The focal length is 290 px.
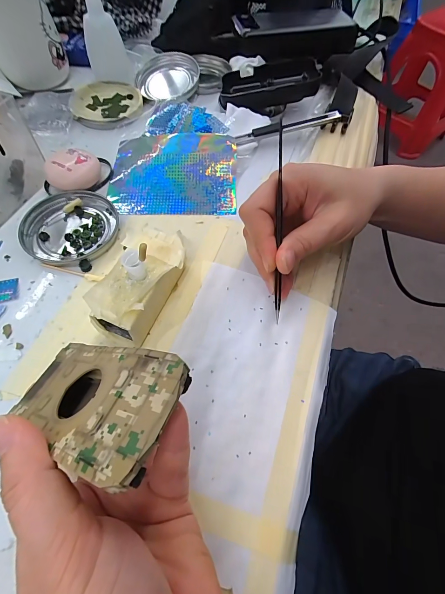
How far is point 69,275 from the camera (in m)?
0.234

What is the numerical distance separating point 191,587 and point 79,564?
5.0 cm

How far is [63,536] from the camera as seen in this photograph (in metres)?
0.091

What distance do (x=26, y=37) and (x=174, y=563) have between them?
0.477m

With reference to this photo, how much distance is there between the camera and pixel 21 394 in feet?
0.621

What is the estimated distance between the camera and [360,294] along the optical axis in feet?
3.501

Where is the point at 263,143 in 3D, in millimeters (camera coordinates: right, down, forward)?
(44, -165, 317)

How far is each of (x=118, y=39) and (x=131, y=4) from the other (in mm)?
146

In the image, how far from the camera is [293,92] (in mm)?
324

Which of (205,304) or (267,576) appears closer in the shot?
(267,576)

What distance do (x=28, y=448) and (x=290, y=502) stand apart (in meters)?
0.140

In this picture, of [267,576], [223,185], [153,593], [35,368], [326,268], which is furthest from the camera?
[223,185]

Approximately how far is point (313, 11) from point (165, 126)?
0.886 feet

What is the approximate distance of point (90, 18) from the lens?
1.060ft

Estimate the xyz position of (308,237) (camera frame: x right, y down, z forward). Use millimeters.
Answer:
(58, -40, 198)

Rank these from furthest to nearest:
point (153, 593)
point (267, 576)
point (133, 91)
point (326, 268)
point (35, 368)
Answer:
point (133, 91), point (326, 268), point (35, 368), point (267, 576), point (153, 593)

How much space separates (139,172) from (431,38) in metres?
1.711

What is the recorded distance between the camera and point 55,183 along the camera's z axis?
0.267 metres

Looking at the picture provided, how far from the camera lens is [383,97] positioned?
37.8 centimetres

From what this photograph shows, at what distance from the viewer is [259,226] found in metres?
0.190

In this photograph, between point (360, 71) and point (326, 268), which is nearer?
point (326, 268)

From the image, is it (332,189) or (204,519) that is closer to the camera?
(204,519)

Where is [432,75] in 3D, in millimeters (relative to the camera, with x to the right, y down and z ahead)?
(1007, -1059, 1418)
